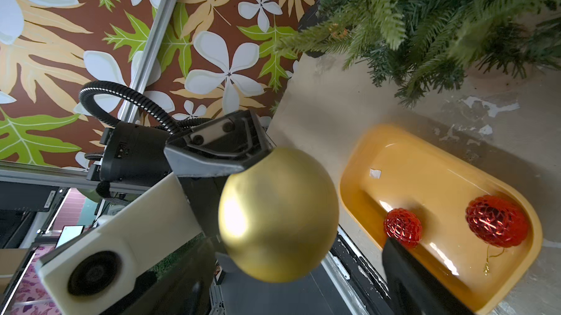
The approach depth from the fingertips to the glittery faceted red ball bauble seen at (497, 221) is about 10.9 cm.
In this image, the shallow yellow plastic tray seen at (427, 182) sits on the gripper's right.
The sideways correction needed to align the end effector with the glittery faceted red ball bauble seen at (497, 221) is 22.8 cm to the right.
